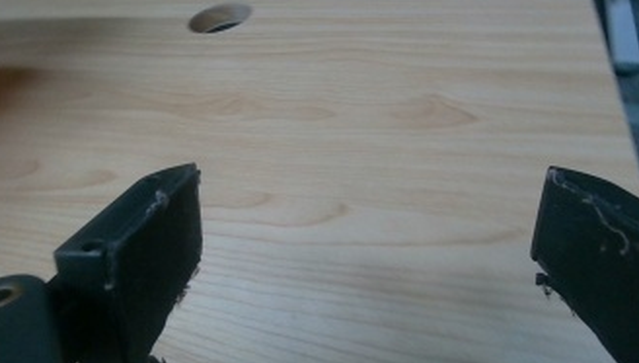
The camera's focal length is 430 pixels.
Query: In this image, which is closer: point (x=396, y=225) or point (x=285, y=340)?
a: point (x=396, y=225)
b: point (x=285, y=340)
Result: b
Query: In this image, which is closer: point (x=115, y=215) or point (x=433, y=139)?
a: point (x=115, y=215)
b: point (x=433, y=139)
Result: a
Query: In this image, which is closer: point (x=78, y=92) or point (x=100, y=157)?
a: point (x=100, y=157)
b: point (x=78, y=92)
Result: a
